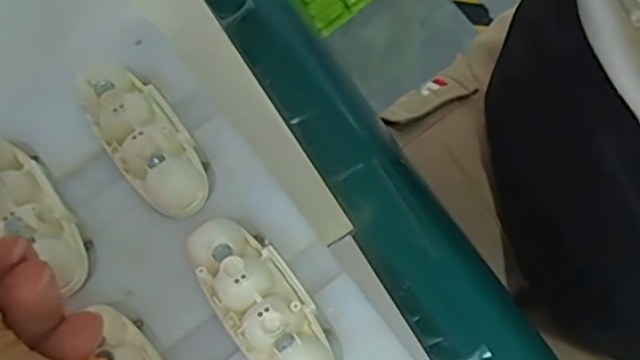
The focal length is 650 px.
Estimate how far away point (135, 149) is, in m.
0.210
